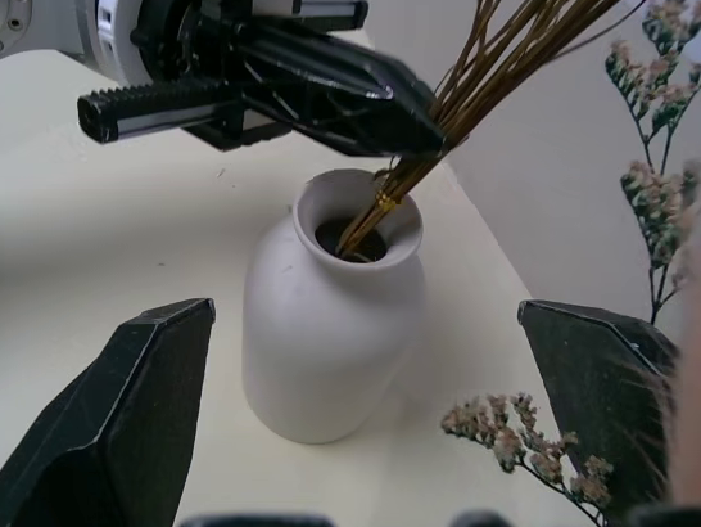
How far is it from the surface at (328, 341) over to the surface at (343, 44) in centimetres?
10 cm.
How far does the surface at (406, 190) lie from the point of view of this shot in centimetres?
17 cm.
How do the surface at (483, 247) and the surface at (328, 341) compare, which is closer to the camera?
The surface at (328, 341).
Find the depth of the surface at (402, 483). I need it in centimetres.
28 cm.
